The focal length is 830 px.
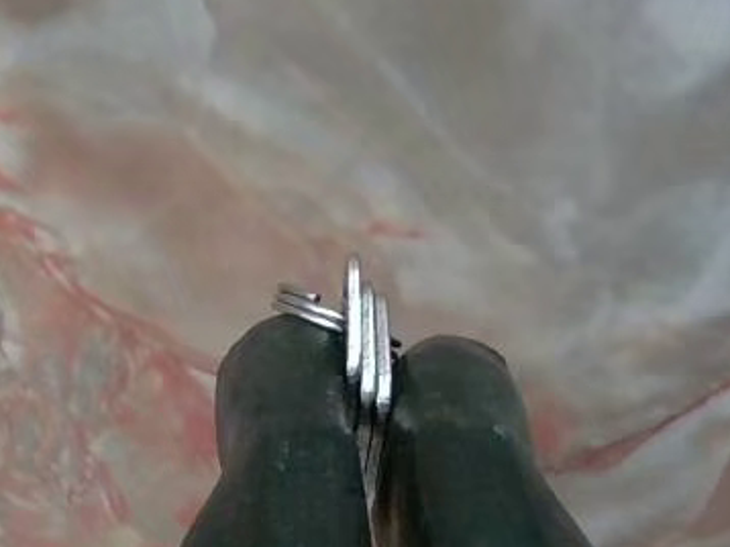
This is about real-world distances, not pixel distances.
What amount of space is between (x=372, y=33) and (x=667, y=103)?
0.257ft

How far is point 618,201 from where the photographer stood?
24.0cm

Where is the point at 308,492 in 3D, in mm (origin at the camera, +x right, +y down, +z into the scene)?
(-5, 18, 68)

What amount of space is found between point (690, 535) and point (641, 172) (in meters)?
0.155

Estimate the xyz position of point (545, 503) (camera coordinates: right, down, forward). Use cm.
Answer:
(1.5, 1.9, 6.9)

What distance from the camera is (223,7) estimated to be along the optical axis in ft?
0.749

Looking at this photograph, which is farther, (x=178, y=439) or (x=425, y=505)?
(x=178, y=439)

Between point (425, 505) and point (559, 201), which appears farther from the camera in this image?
point (559, 201)

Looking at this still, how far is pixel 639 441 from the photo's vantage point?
290 millimetres

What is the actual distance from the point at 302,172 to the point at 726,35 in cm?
11.7

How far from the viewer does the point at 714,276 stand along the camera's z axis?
249mm

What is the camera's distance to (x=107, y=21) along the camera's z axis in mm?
236

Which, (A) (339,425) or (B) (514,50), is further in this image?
(B) (514,50)

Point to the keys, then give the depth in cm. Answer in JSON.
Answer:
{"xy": [359, 337], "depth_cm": 9.2}

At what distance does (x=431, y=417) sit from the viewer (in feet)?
0.263

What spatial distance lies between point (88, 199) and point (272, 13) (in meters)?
0.093

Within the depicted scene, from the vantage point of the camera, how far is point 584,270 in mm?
255

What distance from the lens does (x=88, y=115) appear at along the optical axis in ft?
0.834
